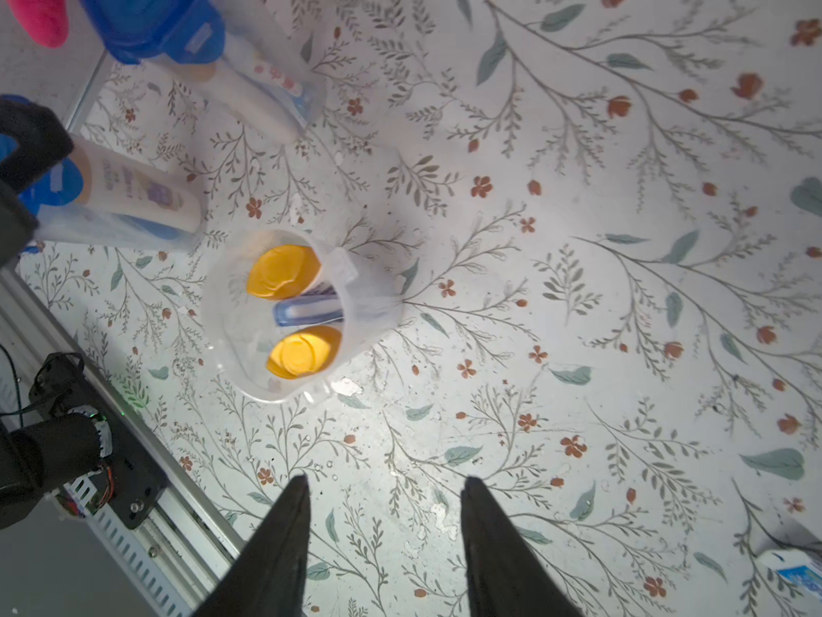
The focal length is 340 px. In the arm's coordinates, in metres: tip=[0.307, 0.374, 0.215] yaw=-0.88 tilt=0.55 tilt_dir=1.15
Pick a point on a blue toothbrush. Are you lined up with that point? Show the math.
Blue toothbrush: pixel (307, 311)
Where the gripper would land: (451, 375)
Error right in the image: about -0.063 m
Error up in the image: about 0.048 m
Image right, in the arm's axes = (cos(yaw), sin(yaw)) = (cos(-0.88), sin(-0.88)) = (0.637, -0.771)
Image up, in the arm's axes = (-sin(yaw), cos(yaw)) = (0.771, 0.637)
Move = error right * image right + error up * image up = -0.063 * (0.637, -0.771) + 0.048 * (0.771, 0.637) = (-0.003, 0.079) m
Target = tip + move = (0.307, 0.374) + (-0.003, 0.079) = (0.304, 0.453) m
Distance to move = sqrt((-0.003)^2 + 0.079^2) = 0.079 m
Lined up (within 0.02 m)? 0.079 >= 0.02, so no
